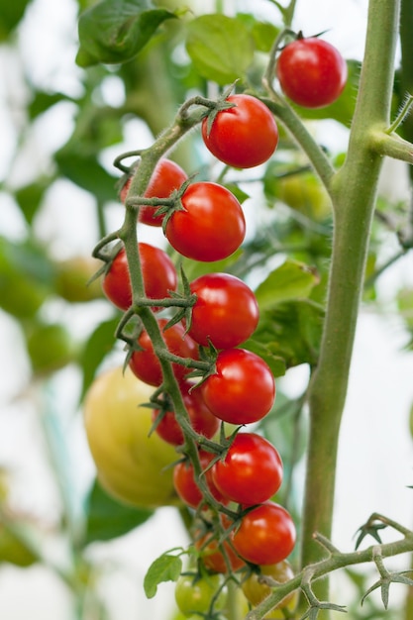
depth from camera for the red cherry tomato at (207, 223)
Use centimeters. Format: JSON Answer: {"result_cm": 37.3}
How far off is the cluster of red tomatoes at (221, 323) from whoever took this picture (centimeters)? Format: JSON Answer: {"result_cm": 38.5}
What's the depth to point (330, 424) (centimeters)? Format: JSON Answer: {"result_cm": 43.9}
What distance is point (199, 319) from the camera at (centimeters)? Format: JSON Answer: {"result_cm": 38.7}
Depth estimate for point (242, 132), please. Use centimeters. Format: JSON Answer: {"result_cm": 38.1}
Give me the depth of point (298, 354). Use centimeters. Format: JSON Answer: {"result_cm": 47.6}
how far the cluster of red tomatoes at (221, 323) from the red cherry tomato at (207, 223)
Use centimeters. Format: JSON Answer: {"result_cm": 3.4}
